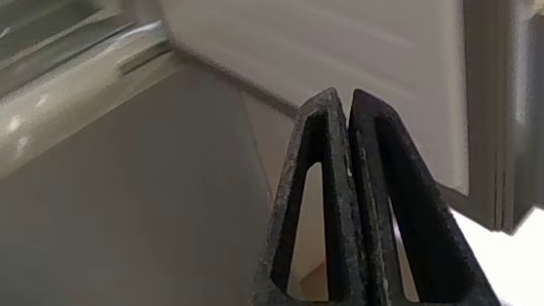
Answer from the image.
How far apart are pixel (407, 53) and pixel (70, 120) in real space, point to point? approximately 549 millimeters
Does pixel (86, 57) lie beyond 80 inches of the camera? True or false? false
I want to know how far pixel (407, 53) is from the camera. approximately 525 millimeters
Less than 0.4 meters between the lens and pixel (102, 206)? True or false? false
